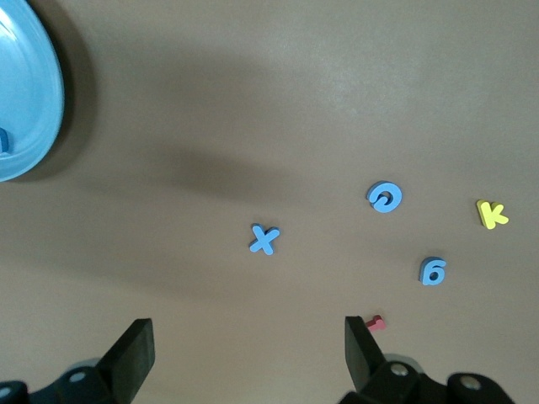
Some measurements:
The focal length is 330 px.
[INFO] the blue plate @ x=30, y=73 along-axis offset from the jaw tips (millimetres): 149
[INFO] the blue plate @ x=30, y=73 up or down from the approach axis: up
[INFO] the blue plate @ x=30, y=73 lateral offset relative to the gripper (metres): left by 0.20
